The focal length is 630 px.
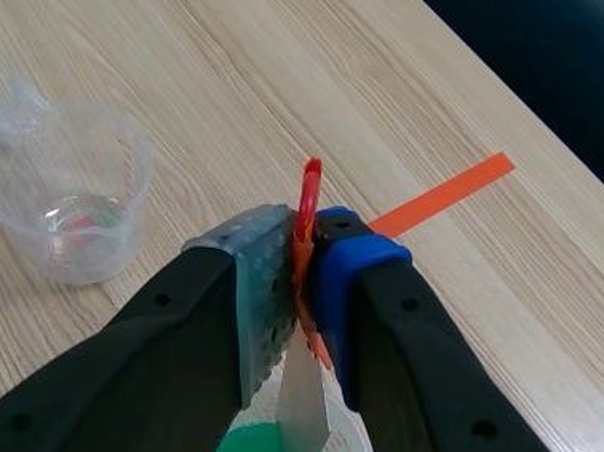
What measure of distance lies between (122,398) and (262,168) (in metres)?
0.42

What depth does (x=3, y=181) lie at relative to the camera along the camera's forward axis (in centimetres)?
38.0

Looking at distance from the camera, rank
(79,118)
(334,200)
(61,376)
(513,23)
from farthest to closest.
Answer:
(513,23), (334,200), (79,118), (61,376)

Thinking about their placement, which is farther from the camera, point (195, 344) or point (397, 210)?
point (397, 210)

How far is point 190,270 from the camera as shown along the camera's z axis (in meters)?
0.10

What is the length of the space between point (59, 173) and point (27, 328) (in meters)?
0.10

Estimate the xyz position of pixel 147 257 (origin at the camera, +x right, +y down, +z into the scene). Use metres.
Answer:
(-0.103, 0.022, 0.435)

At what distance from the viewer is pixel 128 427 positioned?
7.7 cm

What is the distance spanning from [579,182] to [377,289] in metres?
0.49

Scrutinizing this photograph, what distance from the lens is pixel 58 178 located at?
437 millimetres

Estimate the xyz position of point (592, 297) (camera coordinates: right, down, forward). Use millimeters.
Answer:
(225, 56, 468)

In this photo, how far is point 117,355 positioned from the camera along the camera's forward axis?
0.08m

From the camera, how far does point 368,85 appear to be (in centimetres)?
54.7

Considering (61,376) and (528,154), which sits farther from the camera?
(528,154)

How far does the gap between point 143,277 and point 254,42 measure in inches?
9.47

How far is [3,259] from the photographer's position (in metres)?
0.42

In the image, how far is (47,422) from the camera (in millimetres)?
67

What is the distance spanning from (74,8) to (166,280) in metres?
0.51

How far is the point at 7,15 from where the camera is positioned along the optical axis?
526 millimetres

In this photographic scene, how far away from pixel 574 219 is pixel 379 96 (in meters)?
0.20

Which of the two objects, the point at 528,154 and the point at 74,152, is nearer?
the point at 74,152

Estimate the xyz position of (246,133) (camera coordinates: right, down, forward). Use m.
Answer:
(-0.043, -0.073, 0.500)

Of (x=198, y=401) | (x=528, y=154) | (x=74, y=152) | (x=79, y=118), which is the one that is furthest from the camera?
(x=528, y=154)
